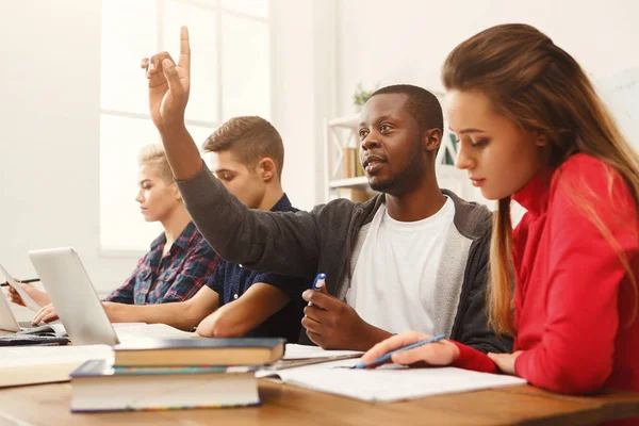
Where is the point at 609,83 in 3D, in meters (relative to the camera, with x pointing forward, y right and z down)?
(3.04, 1.29, -0.57)

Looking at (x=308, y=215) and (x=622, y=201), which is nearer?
(x=622, y=201)

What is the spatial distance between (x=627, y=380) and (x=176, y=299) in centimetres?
167

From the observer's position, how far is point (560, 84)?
99 centimetres

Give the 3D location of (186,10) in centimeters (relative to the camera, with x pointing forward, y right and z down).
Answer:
(434, -84, -129)

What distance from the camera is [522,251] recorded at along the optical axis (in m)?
1.11

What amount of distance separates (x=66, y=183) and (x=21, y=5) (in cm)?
94

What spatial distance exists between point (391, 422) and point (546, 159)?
0.54 m

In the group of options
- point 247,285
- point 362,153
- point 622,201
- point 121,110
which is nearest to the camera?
point 622,201

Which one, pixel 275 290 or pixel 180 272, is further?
pixel 180 272

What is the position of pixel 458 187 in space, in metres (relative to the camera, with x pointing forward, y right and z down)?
(3.68, 0.75, -0.13)

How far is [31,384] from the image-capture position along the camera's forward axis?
3.16 feet

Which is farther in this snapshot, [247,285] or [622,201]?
[247,285]

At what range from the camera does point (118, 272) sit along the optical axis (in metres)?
3.77

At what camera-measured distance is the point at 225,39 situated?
177 inches

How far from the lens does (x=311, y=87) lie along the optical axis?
14.6 feet

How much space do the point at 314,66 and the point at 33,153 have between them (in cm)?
182

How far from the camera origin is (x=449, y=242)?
157 cm

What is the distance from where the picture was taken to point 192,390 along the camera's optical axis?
0.74 meters

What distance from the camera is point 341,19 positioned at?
178 inches

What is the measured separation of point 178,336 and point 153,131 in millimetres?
2812

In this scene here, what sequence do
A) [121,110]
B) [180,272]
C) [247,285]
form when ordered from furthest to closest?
[121,110] > [180,272] > [247,285]

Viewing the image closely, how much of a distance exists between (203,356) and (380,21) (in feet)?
12.3
